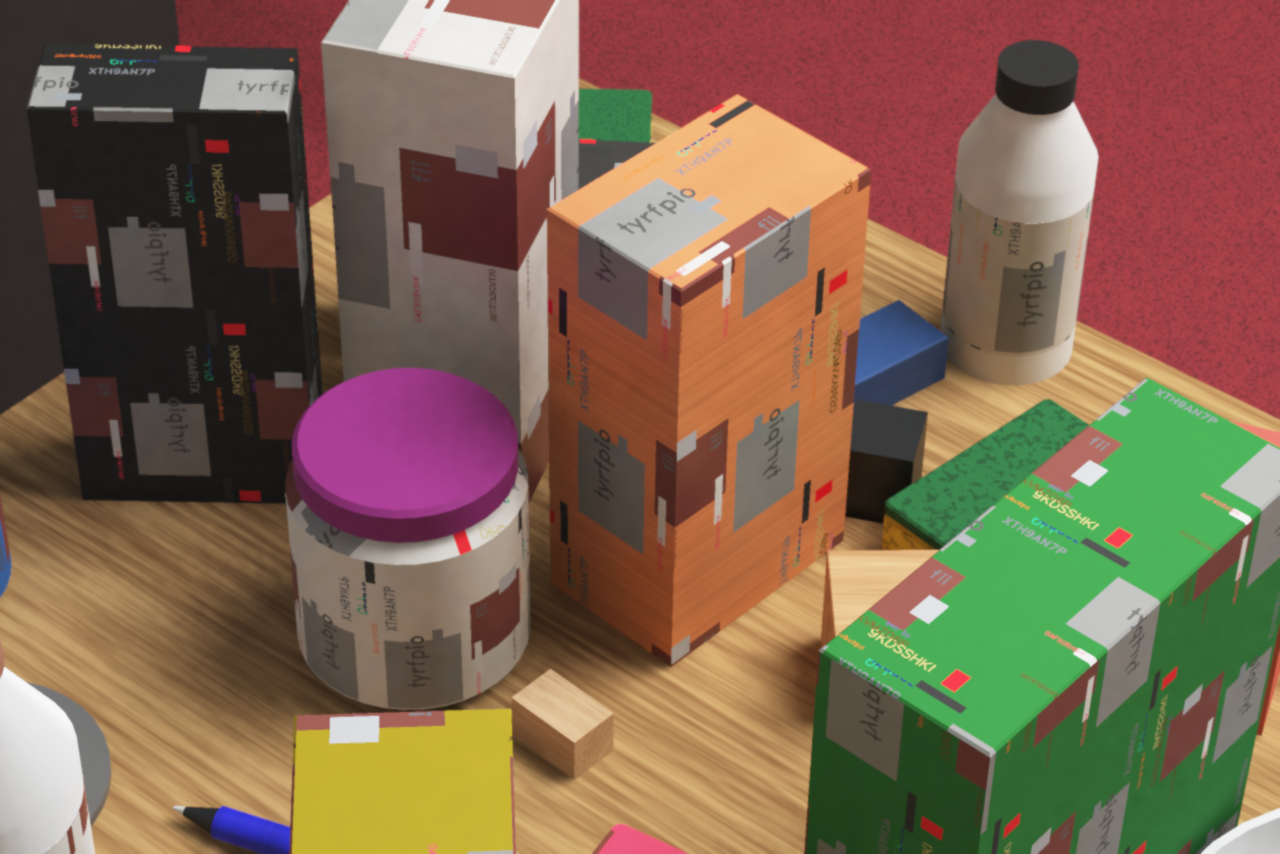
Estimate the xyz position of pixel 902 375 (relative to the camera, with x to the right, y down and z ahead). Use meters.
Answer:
(0.102, -0.020, 1.216)

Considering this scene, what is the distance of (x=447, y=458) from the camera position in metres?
1.05

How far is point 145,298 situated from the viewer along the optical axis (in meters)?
1.11

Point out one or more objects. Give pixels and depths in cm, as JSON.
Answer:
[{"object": "bottle", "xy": [1020, 222], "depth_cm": 118.1}, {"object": "jar", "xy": [409, 538], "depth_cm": 104.2}]

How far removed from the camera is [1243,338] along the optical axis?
2216mm

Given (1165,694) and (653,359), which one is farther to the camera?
(653,359)

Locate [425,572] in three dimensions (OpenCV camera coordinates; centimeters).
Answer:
(-7.2, 4.9, 104.8)

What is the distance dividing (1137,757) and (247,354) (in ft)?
1.25

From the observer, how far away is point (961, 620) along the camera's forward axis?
857 millimetres

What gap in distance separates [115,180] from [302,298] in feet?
0.27

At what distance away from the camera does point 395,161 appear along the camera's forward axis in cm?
107.9

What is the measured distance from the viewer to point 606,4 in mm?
2523

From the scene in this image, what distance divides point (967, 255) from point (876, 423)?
84 millimetres

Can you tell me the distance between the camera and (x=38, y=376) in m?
1.62

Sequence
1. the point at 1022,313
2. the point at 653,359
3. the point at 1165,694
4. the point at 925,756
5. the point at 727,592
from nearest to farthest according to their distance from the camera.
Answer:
the point at 925,756 → the point at 1165,694 → the point at 653,359 → the point at 727,592 → the point at 1022,313

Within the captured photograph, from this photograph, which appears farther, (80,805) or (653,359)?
(653,359)

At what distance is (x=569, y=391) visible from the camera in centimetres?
107.7

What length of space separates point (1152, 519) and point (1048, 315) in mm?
333
